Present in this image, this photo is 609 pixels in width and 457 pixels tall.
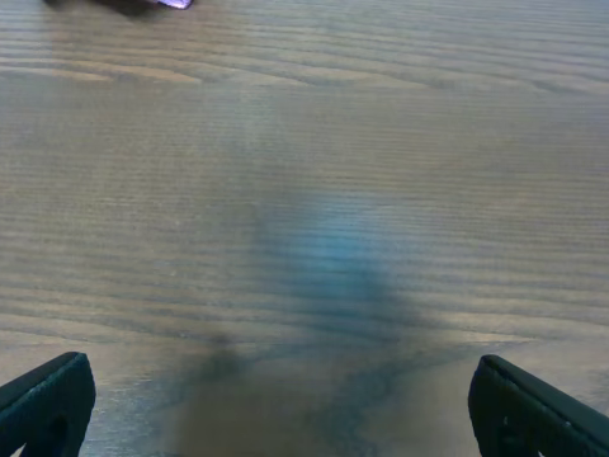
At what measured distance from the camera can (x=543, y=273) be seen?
0.225 m

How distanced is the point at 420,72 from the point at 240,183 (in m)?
0.164

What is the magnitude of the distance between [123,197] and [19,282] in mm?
66

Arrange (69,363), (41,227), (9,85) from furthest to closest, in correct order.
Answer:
(9,85) → (41,227) → (69,363)

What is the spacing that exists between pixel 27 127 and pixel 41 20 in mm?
115

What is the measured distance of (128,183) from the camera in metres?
0.229

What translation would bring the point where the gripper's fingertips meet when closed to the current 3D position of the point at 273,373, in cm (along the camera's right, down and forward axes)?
(-0.7, 3.1, 8.8)

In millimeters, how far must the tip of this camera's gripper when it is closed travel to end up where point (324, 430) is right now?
94

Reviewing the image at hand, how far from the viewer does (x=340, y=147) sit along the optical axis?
0.848 ft

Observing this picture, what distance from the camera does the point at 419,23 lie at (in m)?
0.338

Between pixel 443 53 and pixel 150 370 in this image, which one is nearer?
pixel 150 370

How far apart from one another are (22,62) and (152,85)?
0.315ft

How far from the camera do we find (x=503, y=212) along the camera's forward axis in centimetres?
24.4

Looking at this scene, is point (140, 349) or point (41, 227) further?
point (41, 227)

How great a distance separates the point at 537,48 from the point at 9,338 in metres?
0.403

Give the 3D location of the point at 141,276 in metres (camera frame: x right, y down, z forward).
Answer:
(-0.081, 0.024, 0.200)

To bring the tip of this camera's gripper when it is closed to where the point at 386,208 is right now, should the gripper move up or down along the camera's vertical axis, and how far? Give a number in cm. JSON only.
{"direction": "up", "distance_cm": 4.5}

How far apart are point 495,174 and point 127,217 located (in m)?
0.218

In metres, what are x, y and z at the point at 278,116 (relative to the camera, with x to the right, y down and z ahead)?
(-0.017, -0.073, 0.267)

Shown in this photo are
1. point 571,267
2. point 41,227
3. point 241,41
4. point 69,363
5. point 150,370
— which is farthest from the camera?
point 241,41

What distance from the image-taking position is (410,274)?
21.7 centimetres

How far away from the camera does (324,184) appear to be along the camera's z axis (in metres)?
0.242

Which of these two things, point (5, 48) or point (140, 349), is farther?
point (5, 48)

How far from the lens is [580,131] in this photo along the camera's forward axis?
28.7 centimetres

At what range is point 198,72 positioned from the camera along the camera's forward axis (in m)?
0.283

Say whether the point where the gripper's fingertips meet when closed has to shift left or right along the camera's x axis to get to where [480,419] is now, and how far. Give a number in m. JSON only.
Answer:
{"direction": "right", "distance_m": 0.046}

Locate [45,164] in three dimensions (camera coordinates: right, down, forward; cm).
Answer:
(-15.2, -3.7, 23.0)
